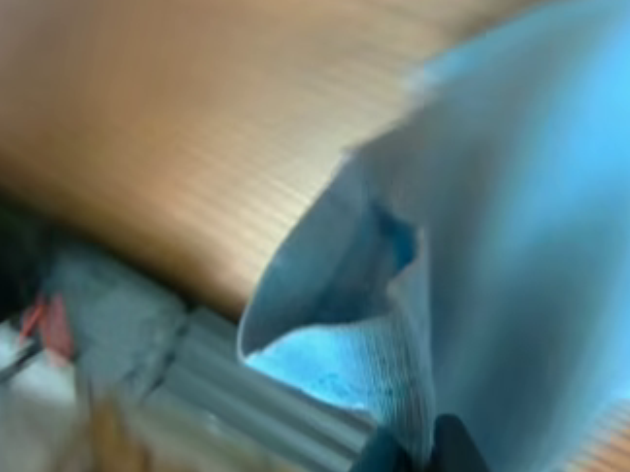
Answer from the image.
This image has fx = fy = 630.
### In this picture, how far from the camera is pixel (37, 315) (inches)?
13.9 inches

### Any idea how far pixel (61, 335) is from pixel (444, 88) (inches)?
9.3 inches

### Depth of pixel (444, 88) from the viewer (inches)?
10.0 inches

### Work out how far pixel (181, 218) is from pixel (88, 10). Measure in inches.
4.1 inches

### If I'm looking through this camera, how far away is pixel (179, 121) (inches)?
12.1 inches

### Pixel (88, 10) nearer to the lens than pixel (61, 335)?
yes

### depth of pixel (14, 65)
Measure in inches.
12.9 inches

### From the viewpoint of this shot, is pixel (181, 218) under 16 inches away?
yes

